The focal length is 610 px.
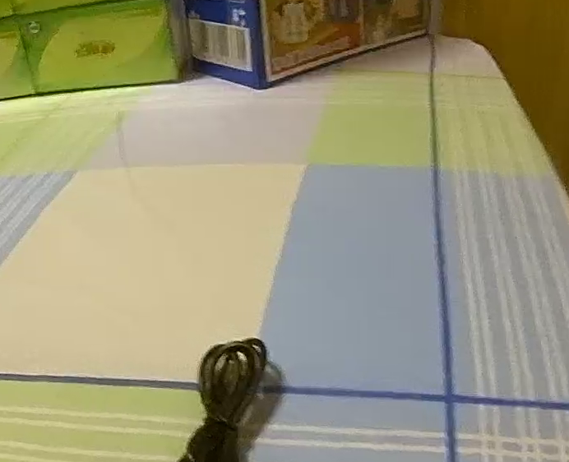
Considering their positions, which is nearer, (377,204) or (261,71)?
(377,204)

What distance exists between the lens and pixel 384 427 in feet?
0.672

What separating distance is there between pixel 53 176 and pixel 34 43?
0.586 feet

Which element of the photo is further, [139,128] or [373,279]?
[139,128]

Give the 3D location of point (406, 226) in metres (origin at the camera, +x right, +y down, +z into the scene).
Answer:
(0.061, -0.004, 0.307)

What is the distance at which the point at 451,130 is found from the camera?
401 millimetres

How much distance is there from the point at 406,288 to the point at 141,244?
13.3cm

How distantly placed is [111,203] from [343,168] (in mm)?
134

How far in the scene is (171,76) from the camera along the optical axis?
494 millimetres

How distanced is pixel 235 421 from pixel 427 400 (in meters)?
0.071

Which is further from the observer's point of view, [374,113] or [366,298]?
[374,113]

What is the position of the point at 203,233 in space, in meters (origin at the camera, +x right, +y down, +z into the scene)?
(-0.041, 0.001, 0.311)

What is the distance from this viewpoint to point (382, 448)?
0.648 feet

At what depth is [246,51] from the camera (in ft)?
1.510

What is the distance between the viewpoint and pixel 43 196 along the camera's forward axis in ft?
1.183

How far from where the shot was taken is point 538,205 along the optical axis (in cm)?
32.3

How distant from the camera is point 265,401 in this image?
217 mm

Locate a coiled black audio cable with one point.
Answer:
[215,444]
